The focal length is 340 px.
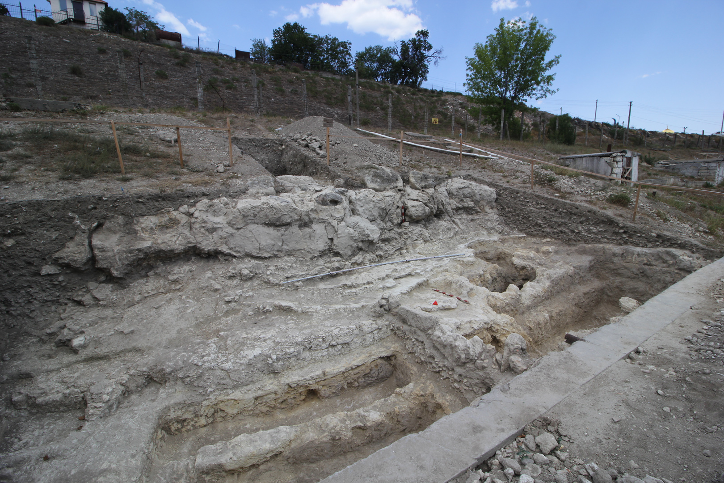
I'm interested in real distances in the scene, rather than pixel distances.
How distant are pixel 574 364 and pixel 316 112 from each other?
24658mm

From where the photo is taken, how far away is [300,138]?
12.2 metres

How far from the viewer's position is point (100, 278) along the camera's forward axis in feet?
20.0

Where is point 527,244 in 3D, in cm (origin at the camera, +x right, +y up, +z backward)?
(451, -9, -937)

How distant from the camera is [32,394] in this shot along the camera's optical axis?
177 inches

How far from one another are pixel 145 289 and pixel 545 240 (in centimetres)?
969

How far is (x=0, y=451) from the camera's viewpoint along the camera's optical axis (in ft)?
13.1

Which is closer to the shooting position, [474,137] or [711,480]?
[711,480]

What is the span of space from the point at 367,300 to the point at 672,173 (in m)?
23.8

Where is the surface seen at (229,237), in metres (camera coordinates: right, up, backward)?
(-2.66, 0.08, -6.89)

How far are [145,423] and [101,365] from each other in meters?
1.35

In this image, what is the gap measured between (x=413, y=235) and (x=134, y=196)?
247 inches

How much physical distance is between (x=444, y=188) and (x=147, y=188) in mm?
7507

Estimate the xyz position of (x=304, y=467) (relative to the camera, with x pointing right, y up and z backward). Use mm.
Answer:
(-725, -2854, -4336)

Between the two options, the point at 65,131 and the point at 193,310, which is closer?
the point at 193,310

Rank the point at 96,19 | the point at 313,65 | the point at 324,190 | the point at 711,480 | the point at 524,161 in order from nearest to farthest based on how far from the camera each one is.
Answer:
1. the point at 711,480
2. the point at 324,190
3. the point at 524,161
4. the point at 96,19
5. the point at 313,65

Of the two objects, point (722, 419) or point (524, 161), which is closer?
point (722, 419)

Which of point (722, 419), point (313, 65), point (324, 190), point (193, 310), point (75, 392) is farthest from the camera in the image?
point (313, 65)

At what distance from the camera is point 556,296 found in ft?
24.8

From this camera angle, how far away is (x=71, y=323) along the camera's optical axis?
5.52m

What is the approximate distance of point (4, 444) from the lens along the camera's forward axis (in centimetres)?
408

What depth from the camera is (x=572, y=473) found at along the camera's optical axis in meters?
2.83

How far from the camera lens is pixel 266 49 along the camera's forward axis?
38.1 meters
